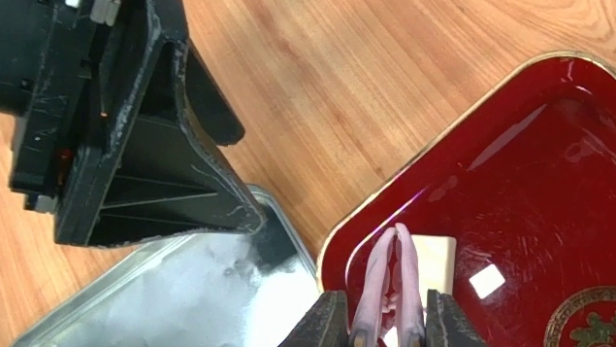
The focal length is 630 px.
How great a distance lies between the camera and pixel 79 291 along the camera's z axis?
35.2cm

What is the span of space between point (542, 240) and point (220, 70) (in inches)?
8.00

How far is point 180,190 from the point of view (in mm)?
254

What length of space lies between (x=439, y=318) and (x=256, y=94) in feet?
0.839

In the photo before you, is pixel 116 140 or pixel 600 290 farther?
pixel 600 290

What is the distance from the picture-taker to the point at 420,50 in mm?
328

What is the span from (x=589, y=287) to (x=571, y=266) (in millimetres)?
12

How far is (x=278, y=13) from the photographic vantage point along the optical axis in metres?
0.368

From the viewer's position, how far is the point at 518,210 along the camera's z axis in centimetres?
28.4

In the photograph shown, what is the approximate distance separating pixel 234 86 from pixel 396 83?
0.094m

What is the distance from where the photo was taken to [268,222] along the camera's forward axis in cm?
33.1

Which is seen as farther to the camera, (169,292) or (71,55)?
(169,292)

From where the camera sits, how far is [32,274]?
381 mm

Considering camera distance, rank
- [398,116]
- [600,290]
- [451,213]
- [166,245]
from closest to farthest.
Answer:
[600,290] < [451,213] < [398,116] < [166,245]

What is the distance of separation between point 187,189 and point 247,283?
0.289 ft

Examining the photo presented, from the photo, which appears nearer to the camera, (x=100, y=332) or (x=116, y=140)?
(x=116, y=140)

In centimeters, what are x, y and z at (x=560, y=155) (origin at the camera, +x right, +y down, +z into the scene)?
(11.8, -0.9, 28.4)

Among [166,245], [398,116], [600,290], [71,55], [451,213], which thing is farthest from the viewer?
[166,245]

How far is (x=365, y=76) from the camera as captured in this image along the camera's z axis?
33.6cm

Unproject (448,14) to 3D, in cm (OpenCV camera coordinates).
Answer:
(7.4, -8.2, 32.8)

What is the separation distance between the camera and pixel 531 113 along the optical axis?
0.964 ft

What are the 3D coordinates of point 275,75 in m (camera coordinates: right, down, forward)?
(-0.017, -0.053, 0.357)

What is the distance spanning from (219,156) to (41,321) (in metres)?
0.177
